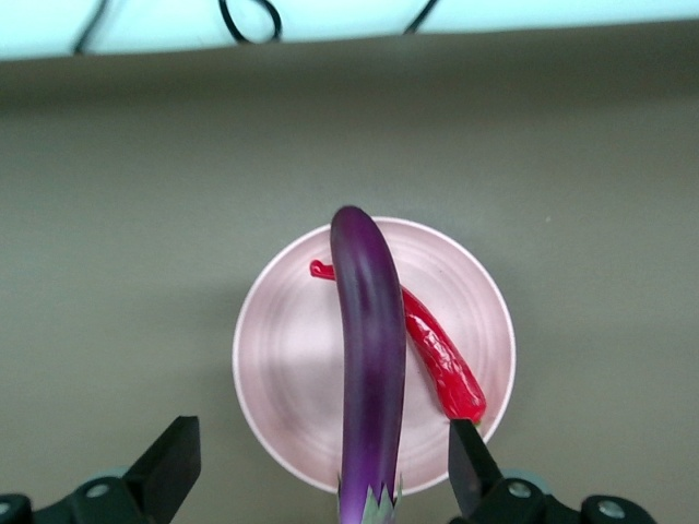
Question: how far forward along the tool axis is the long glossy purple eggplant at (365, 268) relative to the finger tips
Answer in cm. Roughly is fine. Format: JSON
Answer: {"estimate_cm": 9}

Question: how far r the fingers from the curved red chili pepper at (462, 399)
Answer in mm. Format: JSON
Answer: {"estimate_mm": 152}

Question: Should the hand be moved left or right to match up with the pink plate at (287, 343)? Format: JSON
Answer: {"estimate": "left"}

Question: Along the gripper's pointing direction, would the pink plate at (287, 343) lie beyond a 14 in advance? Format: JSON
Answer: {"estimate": false}

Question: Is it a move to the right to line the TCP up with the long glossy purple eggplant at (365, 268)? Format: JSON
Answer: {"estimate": true}

